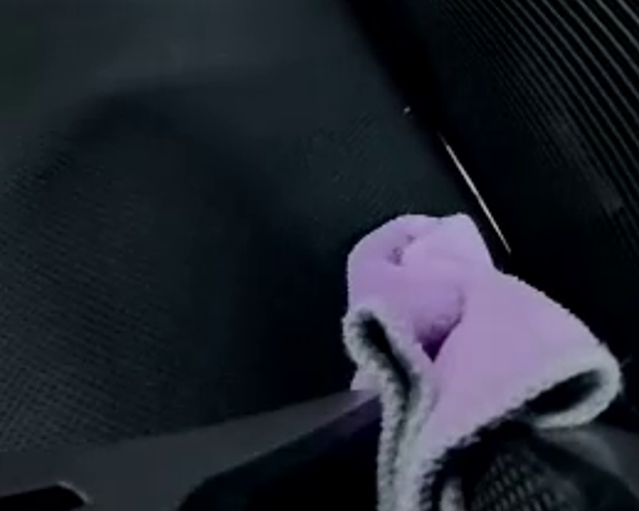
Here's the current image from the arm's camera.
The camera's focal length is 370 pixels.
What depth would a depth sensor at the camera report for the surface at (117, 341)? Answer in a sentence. Along the camera's viewing axis, the surface at (117, 341) is 0.123 m out.
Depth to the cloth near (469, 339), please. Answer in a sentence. Judging by eye, the cloth near (469, 339) is 0.089 m from the camera.
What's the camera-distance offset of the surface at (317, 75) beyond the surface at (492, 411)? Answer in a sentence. Measured from the camera, the surface at (317, 75) sits behind the surface at (492, 411) by 0.106 m.
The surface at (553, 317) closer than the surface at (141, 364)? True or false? true
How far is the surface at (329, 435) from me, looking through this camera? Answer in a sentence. The picture puts the surface at (329, 435) at a depth of 0.082 m.
